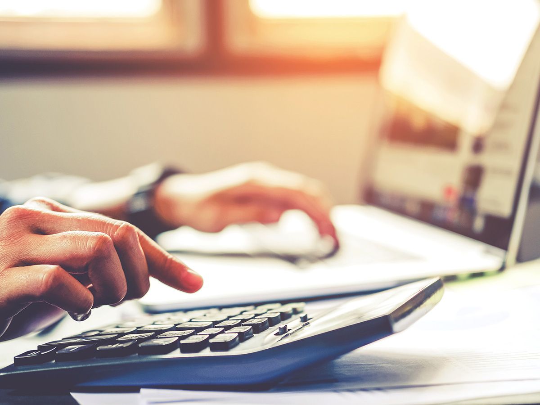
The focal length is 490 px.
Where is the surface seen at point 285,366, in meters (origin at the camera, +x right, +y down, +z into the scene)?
(0.01, 0.09, 0.28)

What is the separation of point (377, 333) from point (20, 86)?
1.23m

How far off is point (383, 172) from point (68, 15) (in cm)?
96

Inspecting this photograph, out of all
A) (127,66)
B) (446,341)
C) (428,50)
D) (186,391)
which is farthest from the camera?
(127,66)

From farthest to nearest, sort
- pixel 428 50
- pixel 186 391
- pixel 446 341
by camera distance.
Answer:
pixel 428 50, pixel 446 341, pixel 186 391

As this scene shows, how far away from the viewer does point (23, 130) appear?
1241 millimetres

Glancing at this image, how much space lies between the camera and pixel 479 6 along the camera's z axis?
0.69 metres

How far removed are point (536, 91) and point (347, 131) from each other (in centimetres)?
85

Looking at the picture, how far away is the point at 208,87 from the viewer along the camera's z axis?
1.29 metres

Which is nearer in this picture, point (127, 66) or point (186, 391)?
point (186, 391)

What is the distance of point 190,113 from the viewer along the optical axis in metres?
1.29

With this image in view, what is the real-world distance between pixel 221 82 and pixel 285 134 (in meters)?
0.22

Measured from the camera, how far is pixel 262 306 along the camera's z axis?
40 centimetres

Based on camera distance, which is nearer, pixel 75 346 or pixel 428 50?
pixel 75 346

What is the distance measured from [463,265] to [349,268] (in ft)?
0.41

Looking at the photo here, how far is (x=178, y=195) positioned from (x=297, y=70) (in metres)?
0.62

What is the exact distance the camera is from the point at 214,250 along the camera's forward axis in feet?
2.38

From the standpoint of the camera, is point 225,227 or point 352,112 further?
point 352,112

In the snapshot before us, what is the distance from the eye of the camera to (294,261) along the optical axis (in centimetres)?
64

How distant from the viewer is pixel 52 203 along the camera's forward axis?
0.45m

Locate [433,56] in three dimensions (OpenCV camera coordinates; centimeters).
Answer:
(27, -24, 79)

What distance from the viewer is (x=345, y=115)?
135 cm

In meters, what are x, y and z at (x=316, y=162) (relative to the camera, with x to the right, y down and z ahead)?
(0.13, -0.11, 1.36)
